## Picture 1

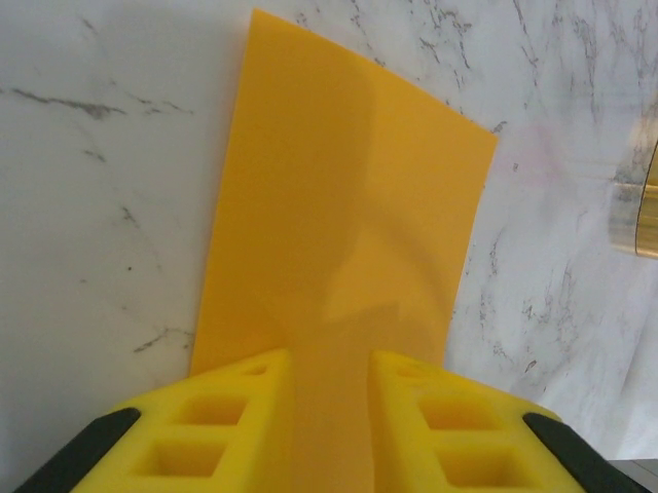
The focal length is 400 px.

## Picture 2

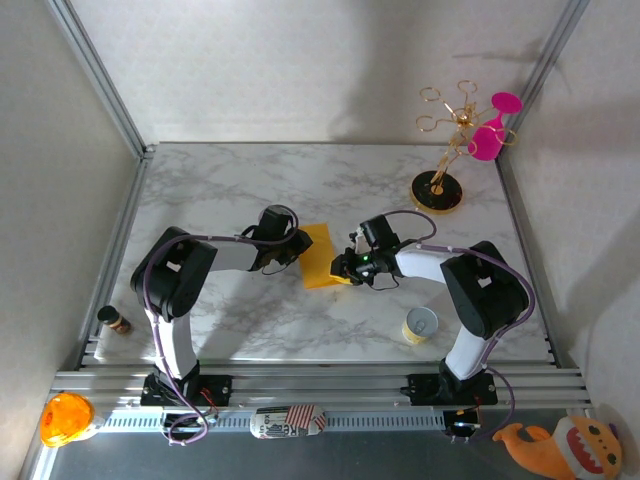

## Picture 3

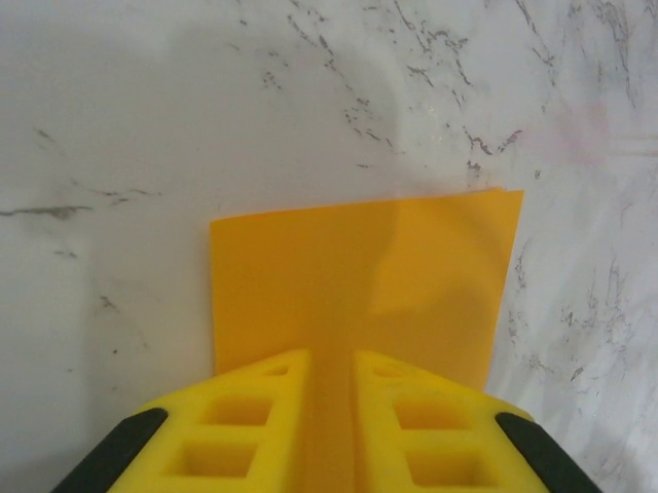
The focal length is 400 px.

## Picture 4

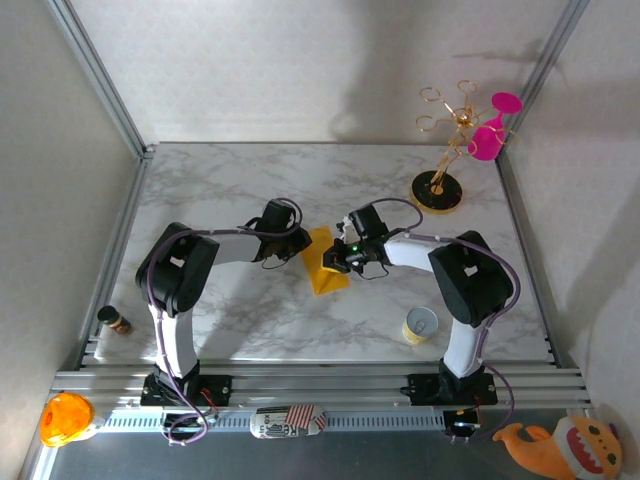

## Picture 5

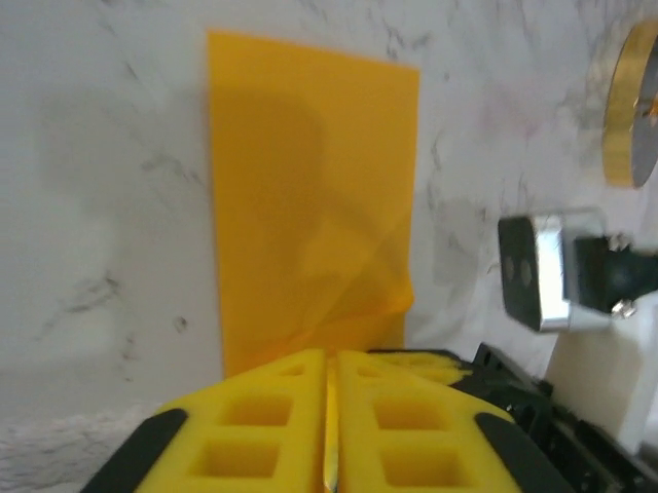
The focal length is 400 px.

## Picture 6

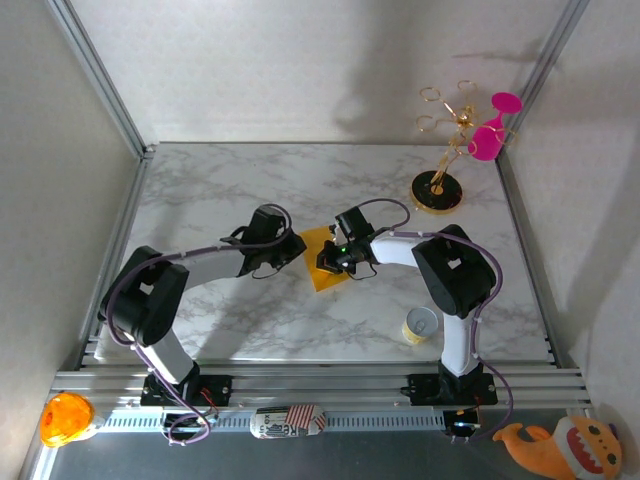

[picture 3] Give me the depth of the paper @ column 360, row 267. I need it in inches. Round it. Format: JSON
{"estimate_in": 4}
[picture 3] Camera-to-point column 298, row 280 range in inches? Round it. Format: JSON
{"estimate_in": 3}
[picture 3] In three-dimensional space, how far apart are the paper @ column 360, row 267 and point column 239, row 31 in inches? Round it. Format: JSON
{"estimate_in": 2}
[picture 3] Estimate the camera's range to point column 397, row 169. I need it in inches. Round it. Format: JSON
{"estimate_in": 4}
